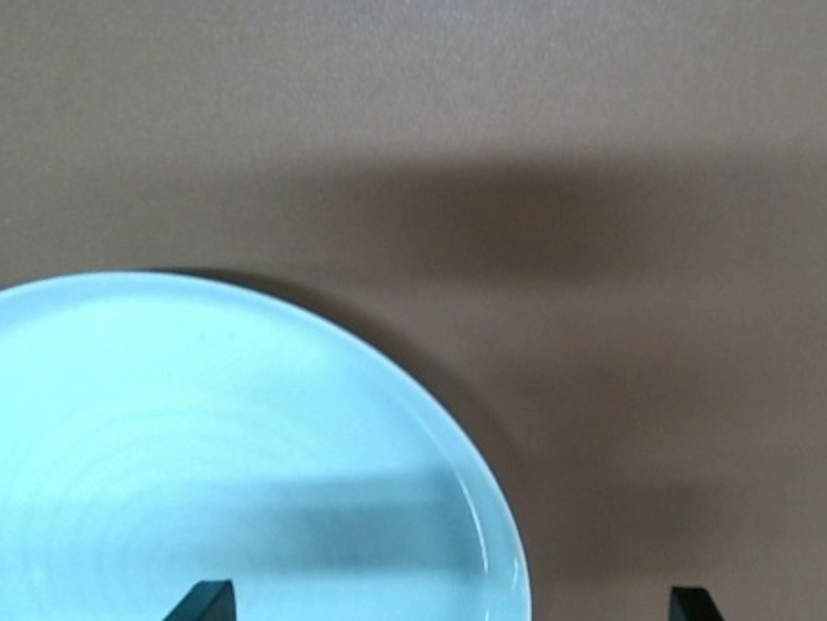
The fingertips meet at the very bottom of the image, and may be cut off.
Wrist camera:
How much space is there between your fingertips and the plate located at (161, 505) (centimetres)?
9.3
